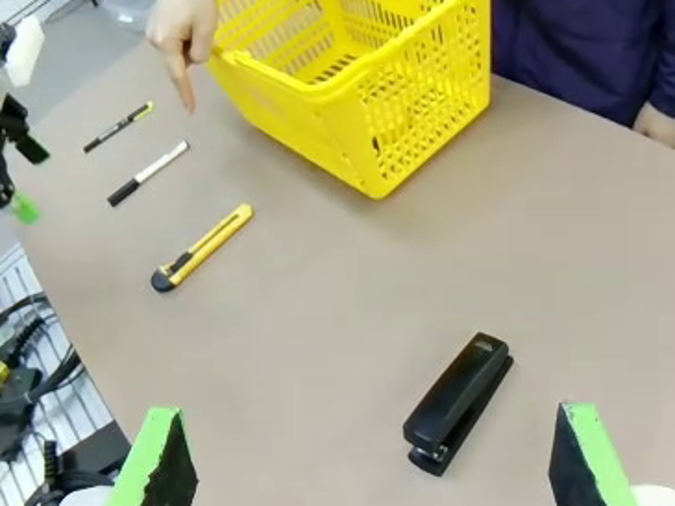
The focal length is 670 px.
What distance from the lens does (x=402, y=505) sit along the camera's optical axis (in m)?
0.510

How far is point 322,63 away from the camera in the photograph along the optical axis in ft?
3.018

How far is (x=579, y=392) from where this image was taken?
51.6 cm

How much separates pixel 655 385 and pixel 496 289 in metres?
0.174

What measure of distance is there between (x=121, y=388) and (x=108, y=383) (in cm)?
2.2

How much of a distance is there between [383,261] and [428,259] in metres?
0.046

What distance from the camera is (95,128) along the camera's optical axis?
1046mm

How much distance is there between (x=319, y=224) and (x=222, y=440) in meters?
0.259

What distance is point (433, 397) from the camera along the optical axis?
515 millimetres

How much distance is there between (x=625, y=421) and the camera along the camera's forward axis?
48.7 centimetres

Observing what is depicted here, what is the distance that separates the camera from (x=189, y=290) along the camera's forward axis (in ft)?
2.416

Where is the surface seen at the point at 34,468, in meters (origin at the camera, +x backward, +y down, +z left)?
(-0.828, 0.299, 0.416)

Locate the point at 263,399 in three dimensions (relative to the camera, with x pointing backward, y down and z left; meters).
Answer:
(-0.616, 0.138, 0.069)

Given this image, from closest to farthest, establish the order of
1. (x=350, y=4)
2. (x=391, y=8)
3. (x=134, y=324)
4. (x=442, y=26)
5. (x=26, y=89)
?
1. (x=442, y=26)
2. (x=134, y=324)
3. (x=391, y=8)
4. (x=350, y=4)
5. (x=26, y=89)

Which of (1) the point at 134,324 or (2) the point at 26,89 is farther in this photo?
(2) the point at 26,89

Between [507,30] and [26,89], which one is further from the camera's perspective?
[26,89]

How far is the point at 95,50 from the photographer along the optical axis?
334.5 cm

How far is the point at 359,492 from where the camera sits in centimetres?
52.9

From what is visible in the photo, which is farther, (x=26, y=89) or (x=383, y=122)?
(x=26, y=89)

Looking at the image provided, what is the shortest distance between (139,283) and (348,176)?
0.921 feet

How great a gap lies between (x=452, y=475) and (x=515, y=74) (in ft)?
1.661

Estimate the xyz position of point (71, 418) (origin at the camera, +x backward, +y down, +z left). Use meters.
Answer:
(-0.867, 0.232, 0.369)

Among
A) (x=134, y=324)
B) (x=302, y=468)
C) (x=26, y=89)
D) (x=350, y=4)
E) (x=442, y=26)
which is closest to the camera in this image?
(x=302, y=468)
